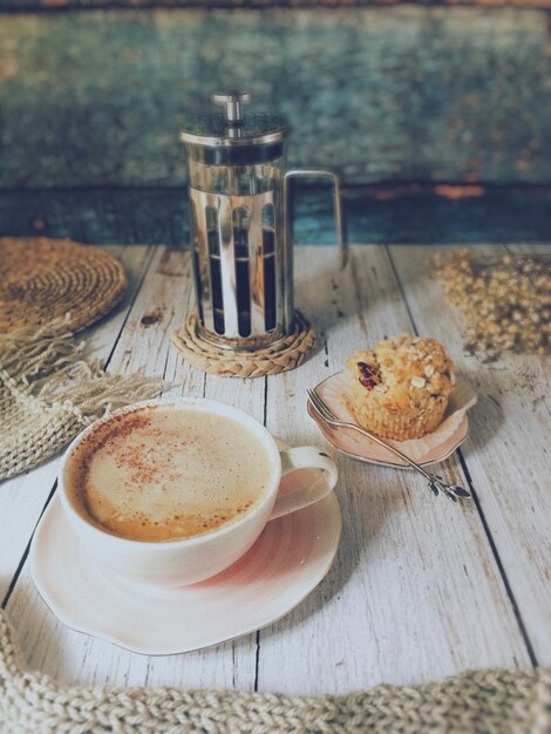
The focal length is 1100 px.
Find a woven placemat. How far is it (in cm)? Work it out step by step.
Pixel: (244, 357)
Edge pixels: (179, 352), (311, 348)
Size in the image = sqrt((311 - 179)^2 + (352 - 348)^2) = 132 px
True size ≈ 9.4 cm
Depth = focal length * true size / size in the image = 1100 * 9.4 / 132 = 78.3 cm
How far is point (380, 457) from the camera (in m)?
0.67
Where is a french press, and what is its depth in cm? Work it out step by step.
Pixel: (244, 224)
Edge pixels: (237, 93), (249, 348)
Size in the image = sqrt((249 - 237)^2 + (348 - 93)^2) = 255 px
True size ≈ 17.9 cm
Depth = focal length * true size / size in the image = 1100 * 17.9 / 255 = 77.2 cm
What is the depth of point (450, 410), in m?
0.71
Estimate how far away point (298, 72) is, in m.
1.03
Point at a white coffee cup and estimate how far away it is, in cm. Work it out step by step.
Pixel: (213, 541)
Edge pixels: (84, 545), (333, 466)
Size in the image = sqrt((333 - 84)^2 + (545 - 466)^2) = 261 px
True size ≈ 13.0 cm
Depth = focal length * true size / size in the image = 1100 * 13.0 / 261 = 54.8 cm
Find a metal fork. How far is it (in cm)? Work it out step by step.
Pixel: (430, 477)
Edge pixels: (307, 392), (468, 498)
Size in the image = sqrt((468 - 307)^2 + (498 - 392)^2) = 193 px
True size ≈ 11.4 cm
Depth = focal length * true size / size in the image = 1100 * 11.4 / 193 = 65.0 cm
